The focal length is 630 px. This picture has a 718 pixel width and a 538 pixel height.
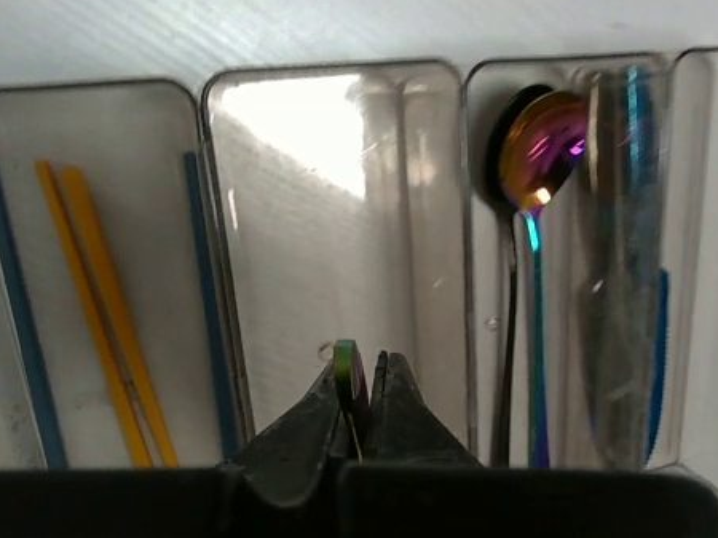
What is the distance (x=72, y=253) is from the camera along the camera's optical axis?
231 mm

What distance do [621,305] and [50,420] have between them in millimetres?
254

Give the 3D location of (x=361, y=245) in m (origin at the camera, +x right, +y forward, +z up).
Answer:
(0.001, 0.261, 0.010)

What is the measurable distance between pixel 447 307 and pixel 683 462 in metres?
0.189

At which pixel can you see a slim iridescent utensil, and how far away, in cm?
(348, 366), 12.8 cm

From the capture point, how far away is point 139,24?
22.1cm

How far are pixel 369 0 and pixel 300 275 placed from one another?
0.355 ft

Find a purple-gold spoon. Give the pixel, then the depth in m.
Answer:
[543,146], 0.238 m

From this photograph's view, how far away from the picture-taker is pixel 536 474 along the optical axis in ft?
0.110

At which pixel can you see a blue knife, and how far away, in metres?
(634, 225), 0.288 metres

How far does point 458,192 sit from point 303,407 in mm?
178

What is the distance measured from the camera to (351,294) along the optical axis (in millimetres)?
265

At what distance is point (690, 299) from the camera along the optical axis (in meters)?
0.317

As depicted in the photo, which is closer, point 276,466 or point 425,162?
point 276,466

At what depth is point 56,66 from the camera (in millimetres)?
217

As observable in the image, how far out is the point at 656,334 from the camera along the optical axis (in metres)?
0.310

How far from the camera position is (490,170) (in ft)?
0.850

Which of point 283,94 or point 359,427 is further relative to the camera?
point 283,94

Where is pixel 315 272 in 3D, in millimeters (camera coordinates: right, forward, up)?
(-18, 258, -1)

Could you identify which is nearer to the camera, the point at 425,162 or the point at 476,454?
the point at 425,162
